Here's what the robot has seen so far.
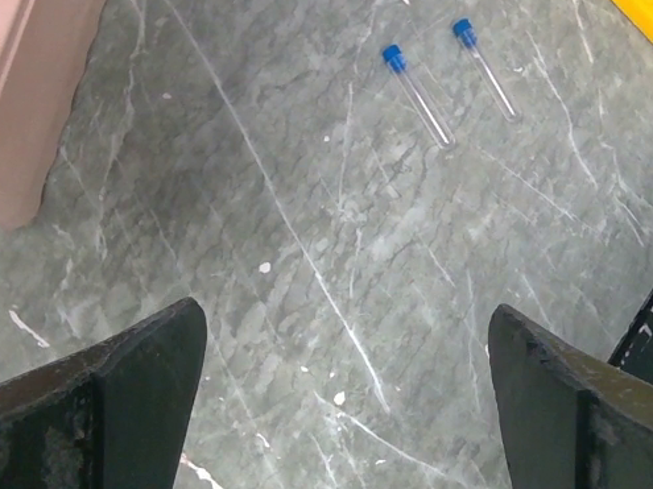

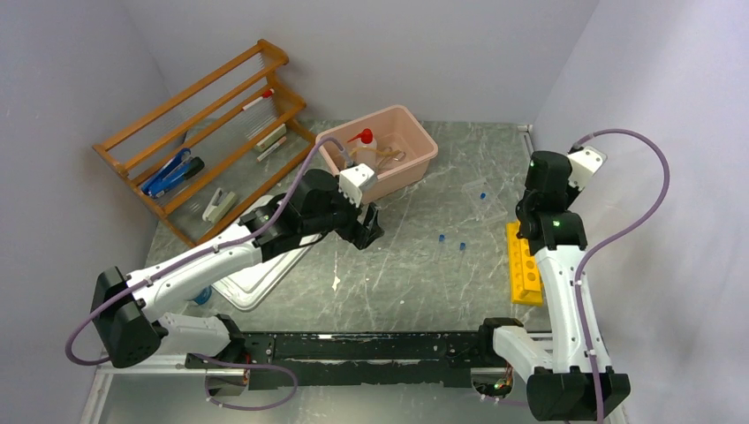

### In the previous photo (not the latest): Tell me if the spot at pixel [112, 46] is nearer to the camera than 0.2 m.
no

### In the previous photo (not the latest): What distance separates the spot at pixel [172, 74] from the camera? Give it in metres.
about 0.386 m

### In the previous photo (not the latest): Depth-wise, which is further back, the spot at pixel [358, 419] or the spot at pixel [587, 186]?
the spot at pixel [587, 186]

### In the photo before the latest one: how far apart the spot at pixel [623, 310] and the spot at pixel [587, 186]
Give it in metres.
about 0.094 m

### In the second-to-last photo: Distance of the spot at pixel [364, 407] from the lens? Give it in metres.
about 0.358 m

